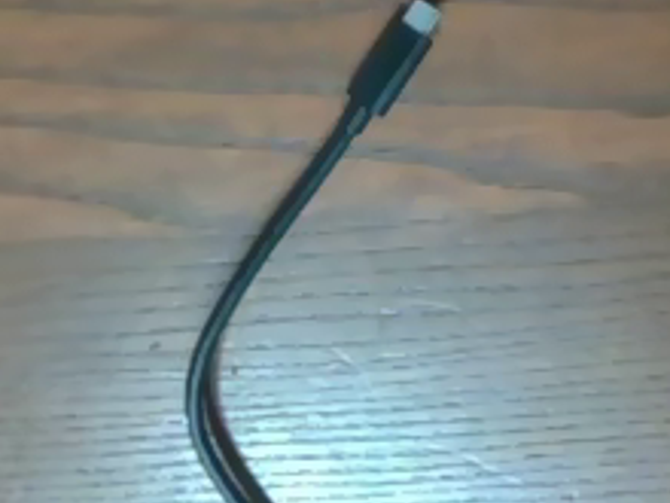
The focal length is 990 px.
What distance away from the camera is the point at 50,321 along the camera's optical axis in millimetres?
266

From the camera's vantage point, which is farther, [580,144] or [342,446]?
[342,446]

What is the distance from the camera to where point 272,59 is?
0.244m

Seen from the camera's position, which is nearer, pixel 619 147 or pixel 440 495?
pixel 619 147

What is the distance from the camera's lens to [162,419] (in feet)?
0.876

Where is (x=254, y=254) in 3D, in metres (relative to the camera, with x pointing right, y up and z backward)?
(-0.020, 0.000, -0.253)

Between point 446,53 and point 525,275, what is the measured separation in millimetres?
59

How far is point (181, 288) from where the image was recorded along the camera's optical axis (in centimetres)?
25.9

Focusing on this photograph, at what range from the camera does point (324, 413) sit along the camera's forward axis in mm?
261

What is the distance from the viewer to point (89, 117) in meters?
0.254

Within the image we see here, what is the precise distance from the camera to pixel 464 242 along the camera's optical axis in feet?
0.811

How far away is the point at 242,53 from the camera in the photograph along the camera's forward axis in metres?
0.245

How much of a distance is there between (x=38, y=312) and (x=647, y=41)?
16.9cm

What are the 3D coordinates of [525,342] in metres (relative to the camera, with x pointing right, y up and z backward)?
(0.048, -0.023, -0.250)

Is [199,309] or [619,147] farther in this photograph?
[199,309]

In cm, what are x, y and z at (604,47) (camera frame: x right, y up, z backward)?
(6.6, 5.0, -23.3)

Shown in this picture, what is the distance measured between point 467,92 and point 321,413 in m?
0.090

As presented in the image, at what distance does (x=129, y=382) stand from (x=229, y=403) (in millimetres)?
27

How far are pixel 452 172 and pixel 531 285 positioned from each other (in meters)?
0.035

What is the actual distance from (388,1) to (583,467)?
5.02 inches

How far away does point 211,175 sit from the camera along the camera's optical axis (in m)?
0.252
